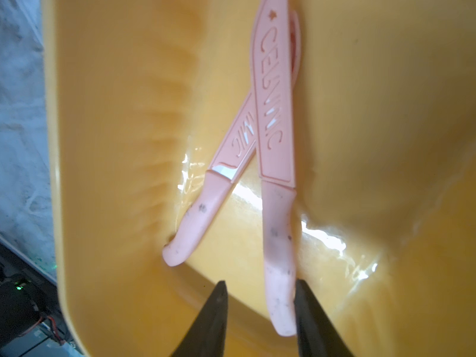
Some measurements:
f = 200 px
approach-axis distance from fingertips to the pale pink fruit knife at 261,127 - 3.6 cm
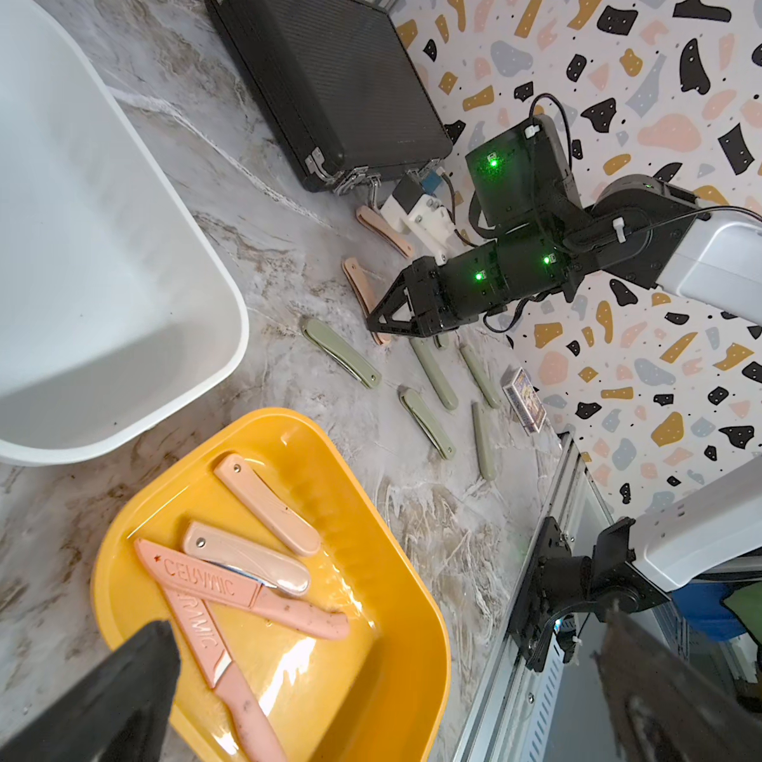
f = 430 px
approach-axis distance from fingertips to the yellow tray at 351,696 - 12.9 cm
